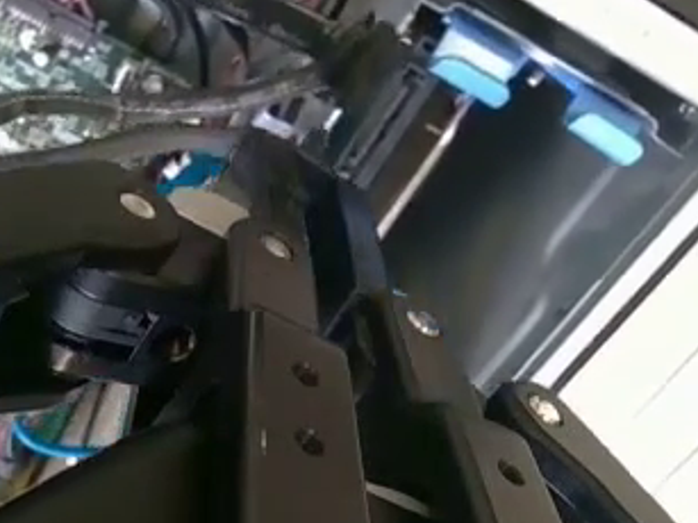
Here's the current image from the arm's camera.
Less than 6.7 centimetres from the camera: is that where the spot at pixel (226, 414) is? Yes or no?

no

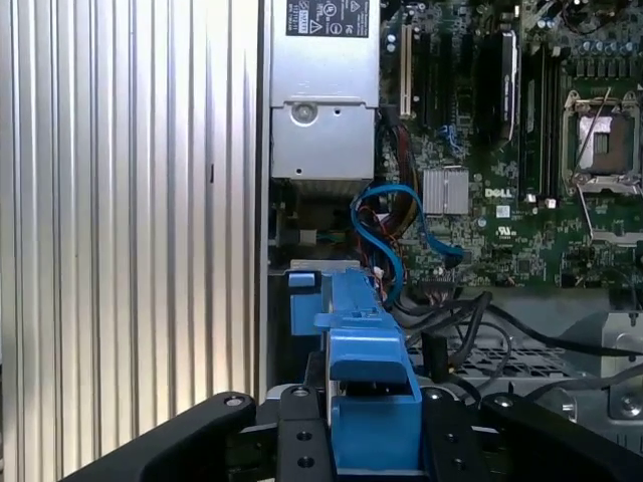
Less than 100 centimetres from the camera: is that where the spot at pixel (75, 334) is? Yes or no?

yes

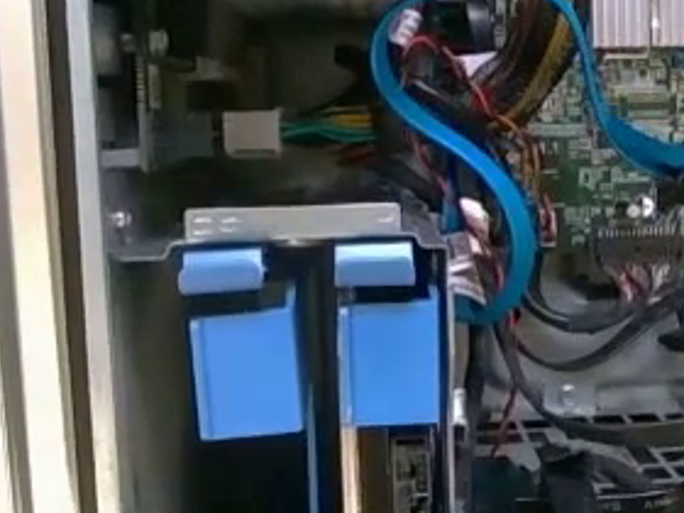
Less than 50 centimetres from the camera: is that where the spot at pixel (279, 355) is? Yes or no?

yes

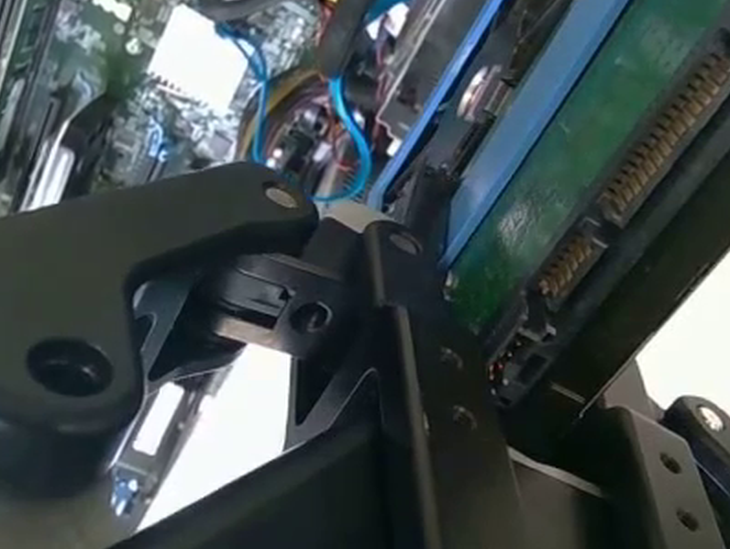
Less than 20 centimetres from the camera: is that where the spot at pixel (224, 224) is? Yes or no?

yes

